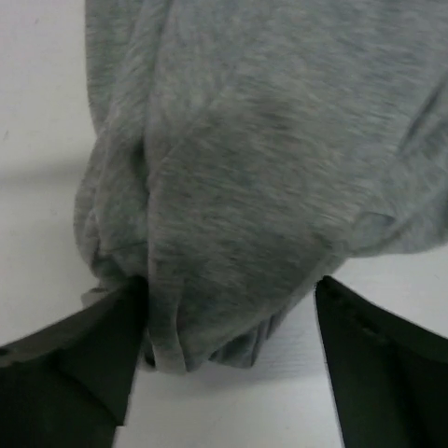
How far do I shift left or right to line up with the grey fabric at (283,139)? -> right 0.019 m
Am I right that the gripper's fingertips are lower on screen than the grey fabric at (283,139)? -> yes
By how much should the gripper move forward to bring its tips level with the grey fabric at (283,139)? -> 0.027 m
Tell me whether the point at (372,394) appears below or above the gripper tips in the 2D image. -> below
